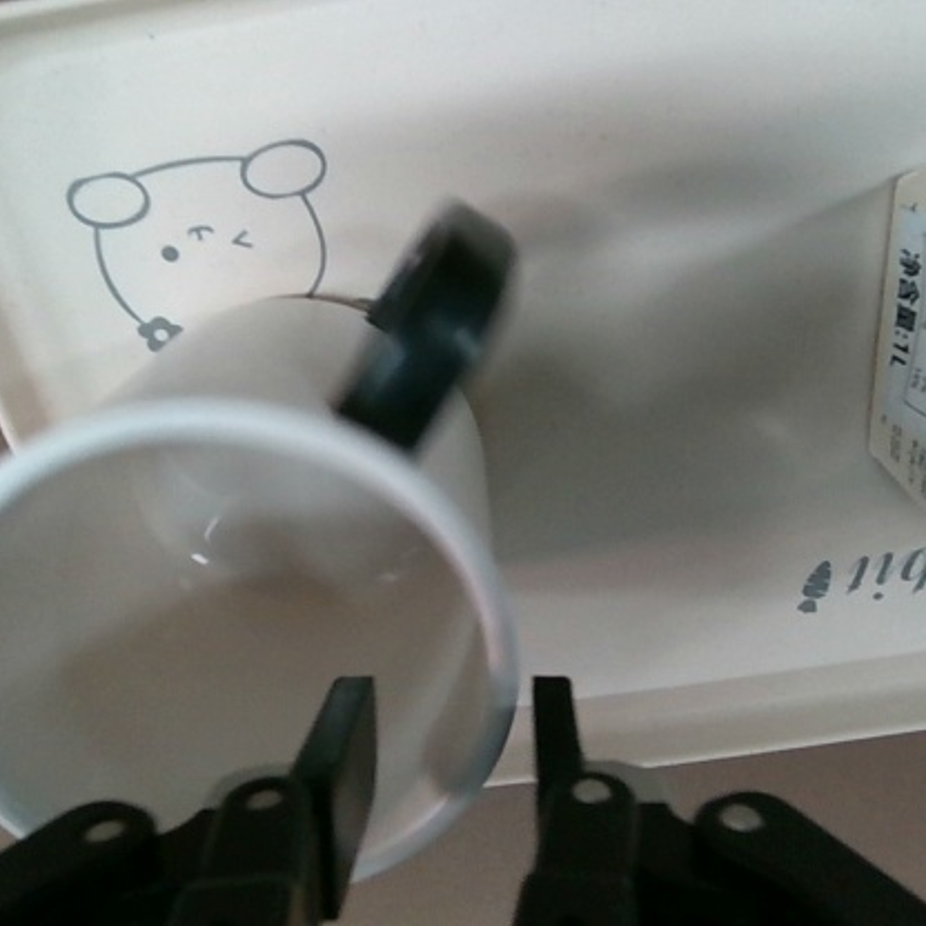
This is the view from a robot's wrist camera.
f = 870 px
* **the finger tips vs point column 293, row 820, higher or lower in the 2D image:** higher
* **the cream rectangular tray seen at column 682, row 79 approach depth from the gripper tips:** 34 millimeters
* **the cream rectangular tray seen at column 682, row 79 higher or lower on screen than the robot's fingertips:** higher
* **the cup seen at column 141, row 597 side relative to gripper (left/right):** left
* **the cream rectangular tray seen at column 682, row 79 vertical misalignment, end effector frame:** up: 130 millimeters
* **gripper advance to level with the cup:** 27 millimeters
